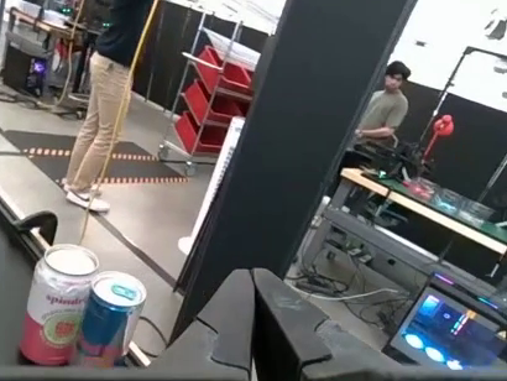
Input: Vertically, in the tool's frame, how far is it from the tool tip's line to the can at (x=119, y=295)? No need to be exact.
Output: down by 14cm
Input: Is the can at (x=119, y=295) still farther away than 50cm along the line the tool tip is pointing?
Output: no
